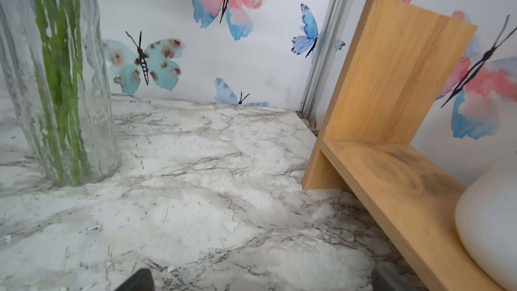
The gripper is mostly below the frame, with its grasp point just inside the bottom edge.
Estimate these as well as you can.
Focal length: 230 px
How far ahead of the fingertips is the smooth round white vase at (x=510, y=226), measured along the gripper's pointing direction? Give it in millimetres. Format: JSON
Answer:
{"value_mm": 50}
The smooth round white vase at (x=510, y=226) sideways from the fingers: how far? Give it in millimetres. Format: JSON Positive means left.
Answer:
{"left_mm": -163}
